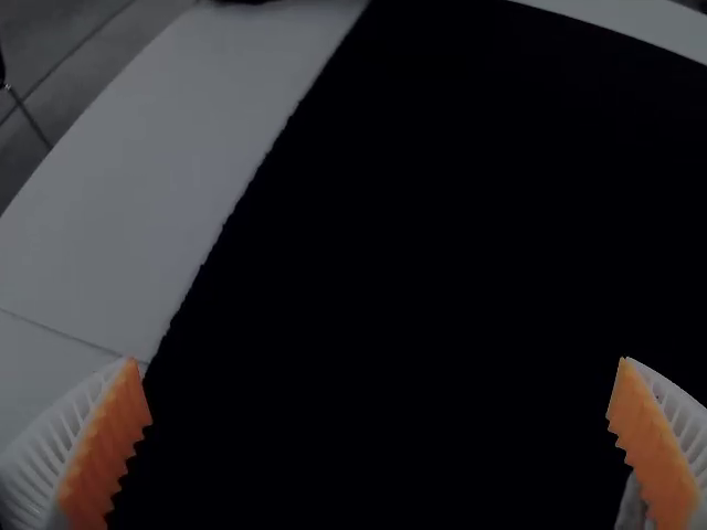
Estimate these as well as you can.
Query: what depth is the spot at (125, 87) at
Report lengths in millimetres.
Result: 504
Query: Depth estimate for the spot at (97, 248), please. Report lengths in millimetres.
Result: 379
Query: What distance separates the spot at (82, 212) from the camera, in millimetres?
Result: 400
